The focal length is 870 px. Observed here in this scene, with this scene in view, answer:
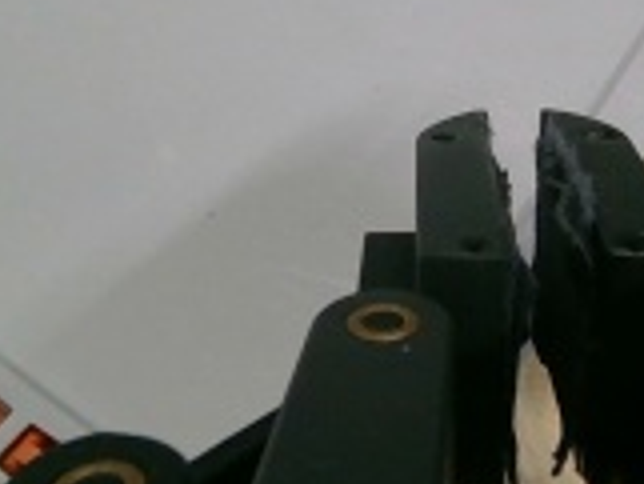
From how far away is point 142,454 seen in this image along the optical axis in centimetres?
6.5

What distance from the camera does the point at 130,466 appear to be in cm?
6.4

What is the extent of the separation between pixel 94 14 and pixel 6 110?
19 mm

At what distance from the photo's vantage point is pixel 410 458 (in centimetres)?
6.0

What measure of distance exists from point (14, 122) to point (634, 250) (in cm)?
7.8

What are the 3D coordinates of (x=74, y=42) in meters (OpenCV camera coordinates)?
(-0.033, -0.027, 0.119)

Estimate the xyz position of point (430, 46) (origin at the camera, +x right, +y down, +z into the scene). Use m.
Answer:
(0.015, -0.026, 0.114)

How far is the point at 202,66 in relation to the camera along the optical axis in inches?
4.18

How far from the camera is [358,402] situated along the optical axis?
6.5 centimetres

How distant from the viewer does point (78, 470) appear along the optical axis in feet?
0.208

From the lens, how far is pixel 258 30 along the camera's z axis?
0.111 metres

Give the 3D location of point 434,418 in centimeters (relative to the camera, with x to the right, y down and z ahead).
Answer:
(0.8, 1.3, 6.3)

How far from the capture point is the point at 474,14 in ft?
0.407

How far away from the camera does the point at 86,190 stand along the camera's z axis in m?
0.111
